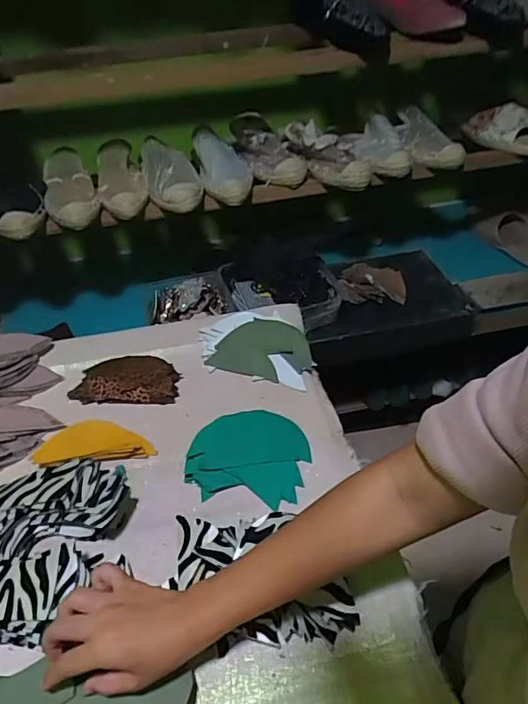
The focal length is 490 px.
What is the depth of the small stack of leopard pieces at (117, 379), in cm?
68.4
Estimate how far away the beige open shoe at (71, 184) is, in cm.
77.9
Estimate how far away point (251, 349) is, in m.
0.703
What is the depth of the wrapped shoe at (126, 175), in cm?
79.8
